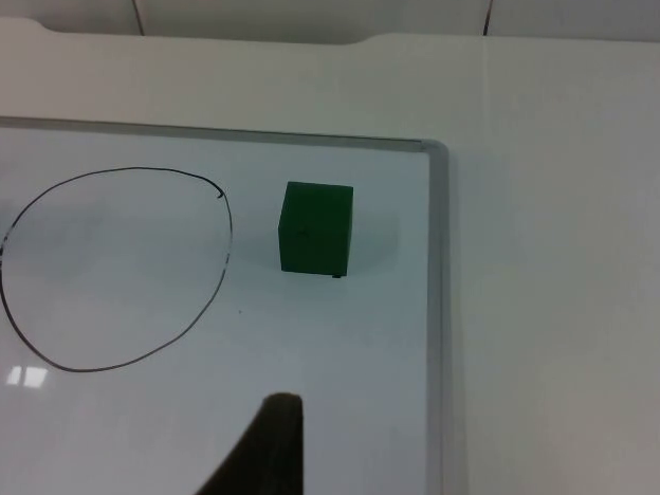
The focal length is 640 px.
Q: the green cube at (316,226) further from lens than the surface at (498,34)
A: No.
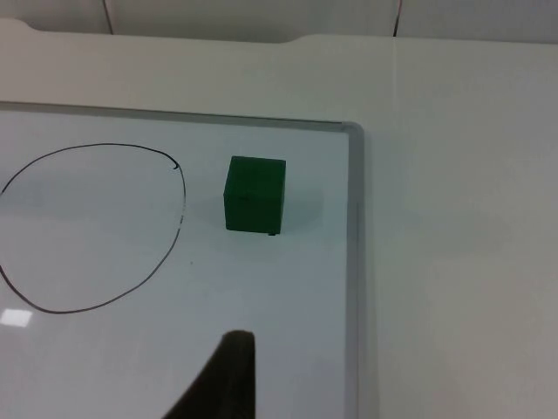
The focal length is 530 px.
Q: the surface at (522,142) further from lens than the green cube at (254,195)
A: Yes.
